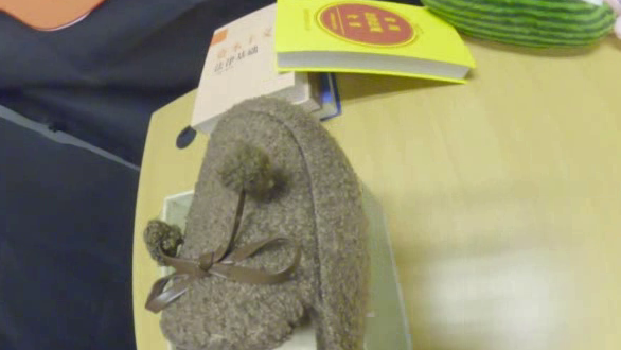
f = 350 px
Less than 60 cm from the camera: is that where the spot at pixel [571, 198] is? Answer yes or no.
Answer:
yes
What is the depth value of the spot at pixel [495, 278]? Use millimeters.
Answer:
324
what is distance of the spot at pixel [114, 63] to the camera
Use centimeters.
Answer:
70.1
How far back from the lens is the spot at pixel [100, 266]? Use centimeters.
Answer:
86.8
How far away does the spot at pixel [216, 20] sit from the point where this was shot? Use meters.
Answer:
0.660
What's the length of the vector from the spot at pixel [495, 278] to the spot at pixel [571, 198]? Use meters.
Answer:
0.147
